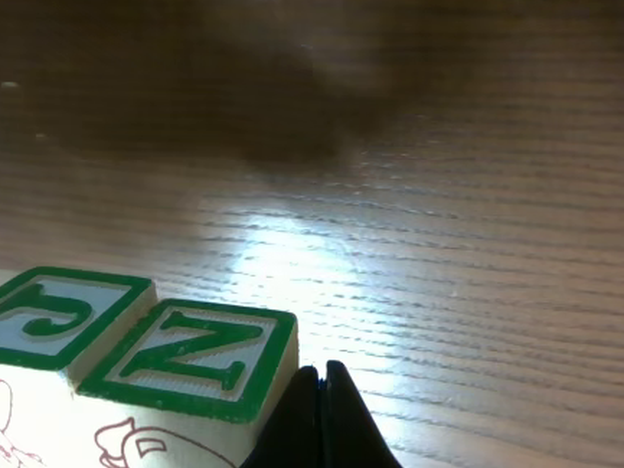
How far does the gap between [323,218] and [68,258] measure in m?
0.09

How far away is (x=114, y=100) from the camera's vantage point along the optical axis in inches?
5.66

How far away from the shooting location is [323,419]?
7.0 cm

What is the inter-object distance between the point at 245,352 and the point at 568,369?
115 mm

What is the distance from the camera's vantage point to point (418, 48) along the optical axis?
12.8cm

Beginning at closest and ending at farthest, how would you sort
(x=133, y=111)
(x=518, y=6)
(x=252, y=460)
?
1. (x=252, y=460)
2. (x=518, y=6)
3. (x=133, y=111)

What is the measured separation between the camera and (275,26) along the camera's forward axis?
131 millimetres

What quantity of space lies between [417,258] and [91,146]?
0.361ft

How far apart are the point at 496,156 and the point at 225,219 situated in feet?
0.28

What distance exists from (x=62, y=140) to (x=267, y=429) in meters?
0.13

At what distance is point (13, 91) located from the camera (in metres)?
0.15

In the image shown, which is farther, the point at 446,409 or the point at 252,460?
the point at 446,409

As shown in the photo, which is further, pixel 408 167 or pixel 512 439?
pixel 512 439

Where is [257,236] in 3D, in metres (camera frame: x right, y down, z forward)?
(-0.018, 0.001, 0.152)

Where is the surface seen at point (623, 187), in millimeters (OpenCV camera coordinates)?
(88, -13, 132)

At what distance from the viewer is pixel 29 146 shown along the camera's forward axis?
15.2cm

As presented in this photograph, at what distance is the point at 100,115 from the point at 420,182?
0.10m

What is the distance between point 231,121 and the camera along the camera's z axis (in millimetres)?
141

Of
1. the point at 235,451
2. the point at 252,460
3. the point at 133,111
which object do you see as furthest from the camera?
the point at 133,111

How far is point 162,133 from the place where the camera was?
0.476ft

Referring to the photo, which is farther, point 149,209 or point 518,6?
point 149,209

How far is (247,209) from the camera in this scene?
0.15 metres

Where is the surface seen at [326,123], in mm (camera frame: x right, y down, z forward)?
(4, -33, 138)
